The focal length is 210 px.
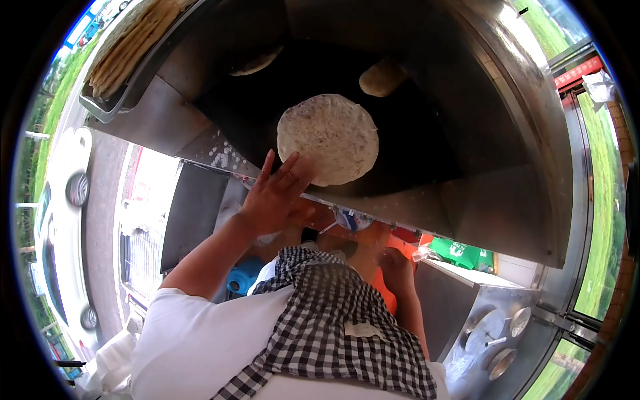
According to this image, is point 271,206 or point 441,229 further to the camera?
point 441,229

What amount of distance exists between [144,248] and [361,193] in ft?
2.84

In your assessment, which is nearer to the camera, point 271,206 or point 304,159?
point 271,206

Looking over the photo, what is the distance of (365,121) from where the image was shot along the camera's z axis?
415 millimetres

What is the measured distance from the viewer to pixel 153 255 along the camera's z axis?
59.4 centimetres

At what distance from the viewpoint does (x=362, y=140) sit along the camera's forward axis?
0.41 metres

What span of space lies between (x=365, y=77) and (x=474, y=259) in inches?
57.66

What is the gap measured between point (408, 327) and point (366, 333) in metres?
0.25

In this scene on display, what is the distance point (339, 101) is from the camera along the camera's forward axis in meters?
0.41

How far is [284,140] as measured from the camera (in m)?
0.41

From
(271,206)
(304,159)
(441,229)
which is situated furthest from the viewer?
(441,229)

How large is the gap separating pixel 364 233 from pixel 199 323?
1.07 m

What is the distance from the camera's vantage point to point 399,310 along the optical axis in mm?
420

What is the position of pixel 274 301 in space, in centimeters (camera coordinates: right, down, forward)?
(-6.8, 11.3, 23.6)

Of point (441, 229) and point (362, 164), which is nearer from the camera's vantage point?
point (362, 164)

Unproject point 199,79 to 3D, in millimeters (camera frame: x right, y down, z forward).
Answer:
(-261, -268, 289)

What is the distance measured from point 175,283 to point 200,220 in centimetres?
51.4

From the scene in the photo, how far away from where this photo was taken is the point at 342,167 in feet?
1.37

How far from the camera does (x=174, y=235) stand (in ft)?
1.84

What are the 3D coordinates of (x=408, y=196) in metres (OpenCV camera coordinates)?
(0.190, -0.035, 0.459)

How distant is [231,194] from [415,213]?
828 mm

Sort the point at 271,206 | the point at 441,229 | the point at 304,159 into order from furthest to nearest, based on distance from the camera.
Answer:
the point at 441,229 → the point at 304,159 → the point at 271,206

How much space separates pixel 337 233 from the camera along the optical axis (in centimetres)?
120.4
